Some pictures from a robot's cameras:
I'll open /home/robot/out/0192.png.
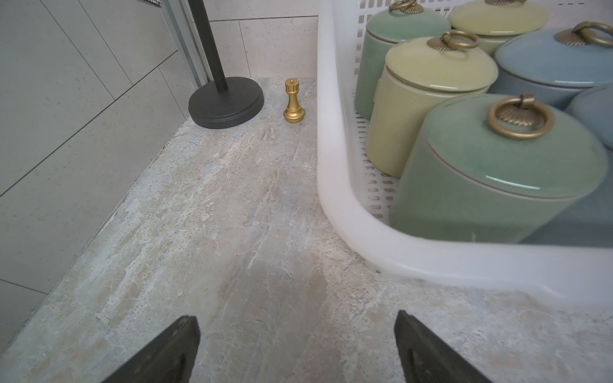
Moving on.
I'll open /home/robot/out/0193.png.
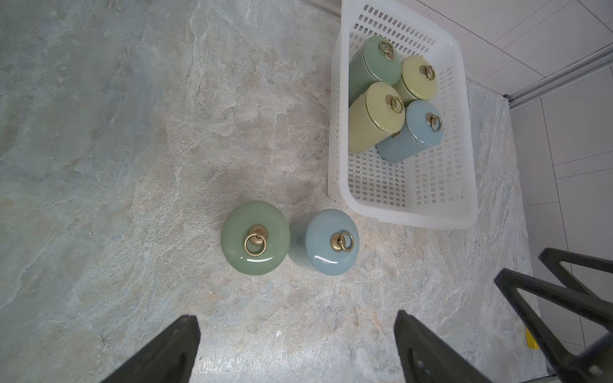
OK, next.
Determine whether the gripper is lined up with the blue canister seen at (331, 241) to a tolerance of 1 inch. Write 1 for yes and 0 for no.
0

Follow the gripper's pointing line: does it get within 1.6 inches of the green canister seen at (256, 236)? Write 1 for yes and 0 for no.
0

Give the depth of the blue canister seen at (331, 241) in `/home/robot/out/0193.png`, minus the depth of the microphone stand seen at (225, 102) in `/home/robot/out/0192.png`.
-1.6 inches.

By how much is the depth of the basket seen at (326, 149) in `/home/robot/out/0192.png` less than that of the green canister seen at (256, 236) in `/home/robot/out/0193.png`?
5.1 inches.

